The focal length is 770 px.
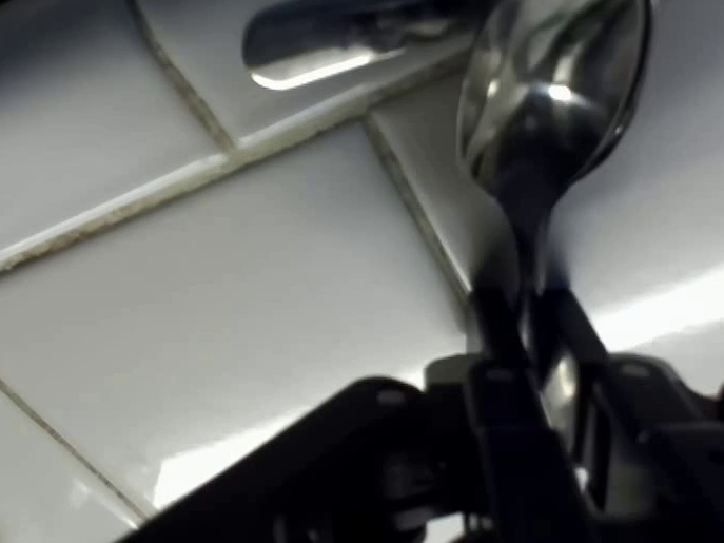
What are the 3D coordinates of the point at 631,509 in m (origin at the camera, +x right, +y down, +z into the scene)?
(0.038, 0.034, 0.109)

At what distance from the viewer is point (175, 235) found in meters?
0.165

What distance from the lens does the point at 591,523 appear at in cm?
8.7

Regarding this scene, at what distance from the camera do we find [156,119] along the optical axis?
14.7cm

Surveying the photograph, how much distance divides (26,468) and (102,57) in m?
0.126

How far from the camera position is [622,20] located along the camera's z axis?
12.7cm

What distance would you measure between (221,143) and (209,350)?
5.6cm

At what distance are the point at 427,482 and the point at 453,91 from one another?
0.070m

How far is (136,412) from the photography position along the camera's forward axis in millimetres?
199

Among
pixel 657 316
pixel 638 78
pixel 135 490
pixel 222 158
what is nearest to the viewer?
pixel 638 78

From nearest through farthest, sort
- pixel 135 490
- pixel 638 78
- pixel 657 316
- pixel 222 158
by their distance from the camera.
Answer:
pixel 638 78 < pixel 222 158 < pixel 657 316 < pixel 135 490

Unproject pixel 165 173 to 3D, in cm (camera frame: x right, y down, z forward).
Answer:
(-3.9, -2.0, 15.5)

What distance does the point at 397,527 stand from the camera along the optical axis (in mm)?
123

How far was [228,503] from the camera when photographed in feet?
0.319

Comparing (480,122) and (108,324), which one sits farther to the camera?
(108,324)

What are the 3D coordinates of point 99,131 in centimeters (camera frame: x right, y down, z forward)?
(-5.0, -2.7, 14.9)

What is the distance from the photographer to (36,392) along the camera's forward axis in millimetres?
196

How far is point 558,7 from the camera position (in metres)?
0.127

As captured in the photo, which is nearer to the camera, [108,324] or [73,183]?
[73,183]

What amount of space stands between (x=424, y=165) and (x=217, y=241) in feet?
0.155

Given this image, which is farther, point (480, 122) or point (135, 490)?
point (135, 490)

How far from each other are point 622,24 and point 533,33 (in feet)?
0.048

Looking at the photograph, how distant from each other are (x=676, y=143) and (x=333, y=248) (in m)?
0.073
